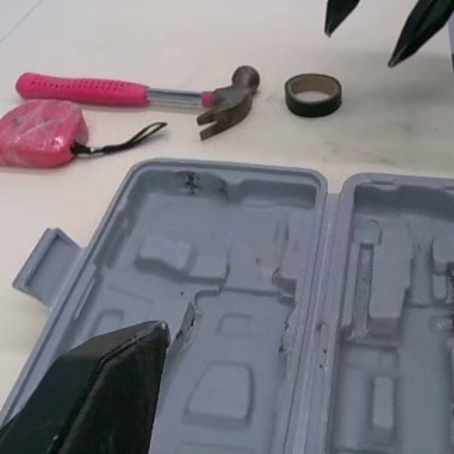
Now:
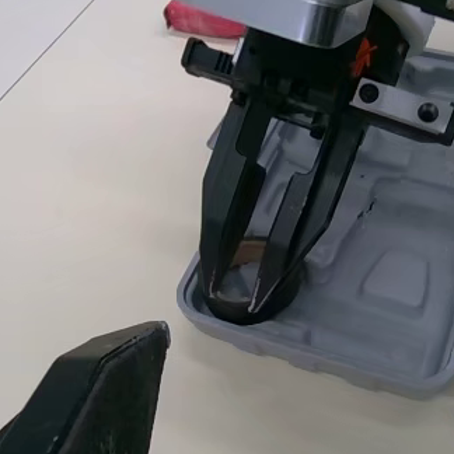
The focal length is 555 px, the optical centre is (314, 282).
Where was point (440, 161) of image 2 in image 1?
[255, 269]
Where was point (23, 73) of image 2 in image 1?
out of view
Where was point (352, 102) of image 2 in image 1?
moved
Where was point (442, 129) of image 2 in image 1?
moved
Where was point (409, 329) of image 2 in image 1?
[236, 444]
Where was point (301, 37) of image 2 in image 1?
moved
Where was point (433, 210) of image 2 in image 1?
[252, 318]
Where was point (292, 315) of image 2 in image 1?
hidden
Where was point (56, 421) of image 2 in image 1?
on the gripper
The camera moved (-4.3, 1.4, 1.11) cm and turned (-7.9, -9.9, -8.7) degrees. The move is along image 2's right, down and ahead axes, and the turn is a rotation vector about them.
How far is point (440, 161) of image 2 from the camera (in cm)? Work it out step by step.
Same point in image 1: (255, 269)
Lens distortion: small
Corrected for the turn = (255, 269) rotated by (7.9, 9.9, 8.7) degrees = (359, 190)
Shift in x = 359 - 440 = -81 px
Pixels from centre = 359 - 314 = 45 px
Depth = (focal length × move right - pixels from centre × move ahead) / shift = (555 × (-4.3) - 45 × 1.11) / (-81) = (-2386.5 - 49.95) / (-81) = -2436.45 / (-81) = 30.1 cm
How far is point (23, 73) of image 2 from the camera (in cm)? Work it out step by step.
Same point in image 1: out of view, so can't triangulate
Depth by eye ≈ 39.6 cm
